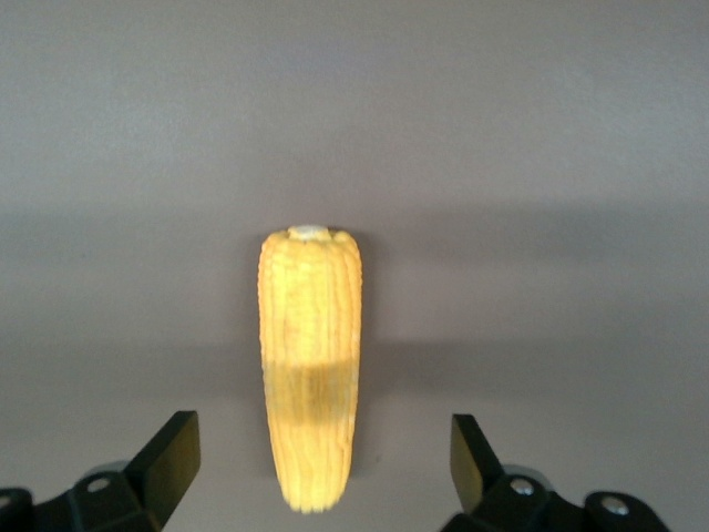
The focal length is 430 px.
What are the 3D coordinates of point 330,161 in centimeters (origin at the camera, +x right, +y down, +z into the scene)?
(-1.4, -5.5, 22.3)

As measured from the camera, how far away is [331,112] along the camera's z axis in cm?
21.8

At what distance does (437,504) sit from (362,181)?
20.4 centimetres

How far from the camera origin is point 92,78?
0.708ft

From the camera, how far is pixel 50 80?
0.216m

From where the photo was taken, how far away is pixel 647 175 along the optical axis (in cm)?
22.2

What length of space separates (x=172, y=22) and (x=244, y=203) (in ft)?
0.308

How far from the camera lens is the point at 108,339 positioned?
24.7 cm

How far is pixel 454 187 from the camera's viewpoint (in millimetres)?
225

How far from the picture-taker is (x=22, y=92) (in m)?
0.218

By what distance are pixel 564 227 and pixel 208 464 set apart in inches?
9.89

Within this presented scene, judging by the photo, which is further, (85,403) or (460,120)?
(85,403)

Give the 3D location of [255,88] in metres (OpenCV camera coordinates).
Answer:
(-0.052, -0.091, 0.216)

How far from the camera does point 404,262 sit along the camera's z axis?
235mm

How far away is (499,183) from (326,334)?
11.9cm

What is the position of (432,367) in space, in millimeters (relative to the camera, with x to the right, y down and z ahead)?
(43, 58, 248)

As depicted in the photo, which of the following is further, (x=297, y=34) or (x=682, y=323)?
(x=682, y=323)

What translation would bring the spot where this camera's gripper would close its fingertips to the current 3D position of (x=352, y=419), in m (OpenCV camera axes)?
(0.008, 0.021, 0.063)

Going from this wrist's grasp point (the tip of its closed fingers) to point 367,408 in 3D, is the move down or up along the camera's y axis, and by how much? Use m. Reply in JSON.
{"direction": "down", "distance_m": 0.024}

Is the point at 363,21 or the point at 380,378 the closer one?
the point at 363,21

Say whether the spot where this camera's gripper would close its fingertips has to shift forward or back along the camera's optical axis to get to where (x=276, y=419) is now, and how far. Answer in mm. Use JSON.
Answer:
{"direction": "forward", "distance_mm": 53}

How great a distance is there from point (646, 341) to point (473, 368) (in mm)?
99

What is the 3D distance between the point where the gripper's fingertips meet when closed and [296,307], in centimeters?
5.6

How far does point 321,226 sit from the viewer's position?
0.231 m

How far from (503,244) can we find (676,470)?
0.181 meters
